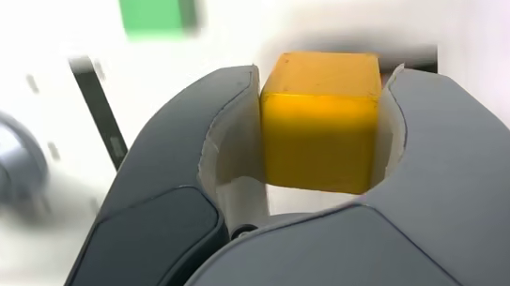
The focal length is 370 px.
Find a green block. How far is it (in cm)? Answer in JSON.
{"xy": [158, 8], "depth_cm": 23.6}
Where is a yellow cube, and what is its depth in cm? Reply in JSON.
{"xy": [341, 112], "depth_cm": 11.2}
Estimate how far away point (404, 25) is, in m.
0.267
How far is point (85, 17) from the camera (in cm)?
28.3
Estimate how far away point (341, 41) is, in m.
0.276
